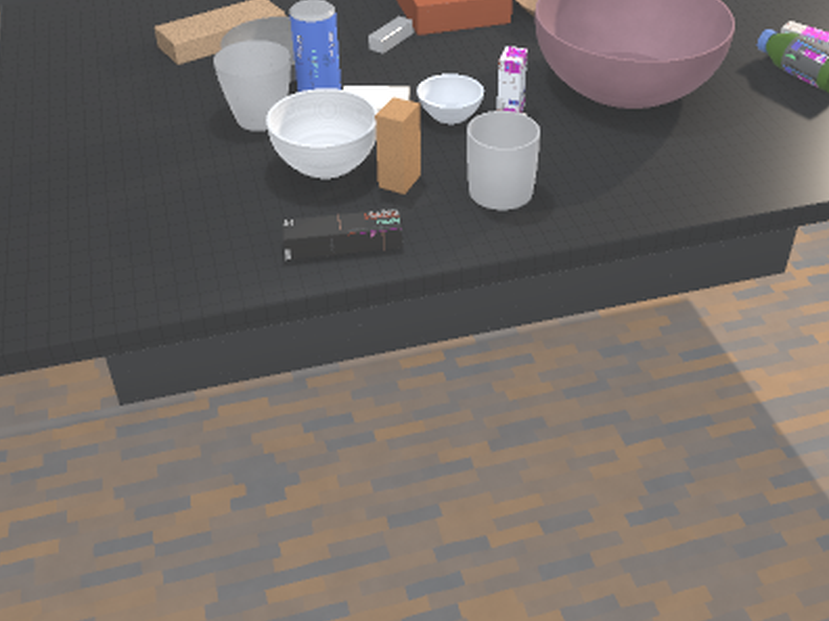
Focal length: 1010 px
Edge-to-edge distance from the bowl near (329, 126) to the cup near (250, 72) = 1.3 inches
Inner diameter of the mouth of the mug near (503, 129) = 2.9 inches
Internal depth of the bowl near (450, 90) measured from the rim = 1.2 inches
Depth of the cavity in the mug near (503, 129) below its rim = 3.0 inches
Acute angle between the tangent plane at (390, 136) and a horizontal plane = 90 degrees
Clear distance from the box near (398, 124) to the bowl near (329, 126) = 0.5 inches
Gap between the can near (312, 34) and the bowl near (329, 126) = 1.7 inches
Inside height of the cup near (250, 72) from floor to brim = 3.1 inches
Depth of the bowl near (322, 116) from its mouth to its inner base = 2.5 inches
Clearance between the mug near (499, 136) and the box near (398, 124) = 2.2 inches
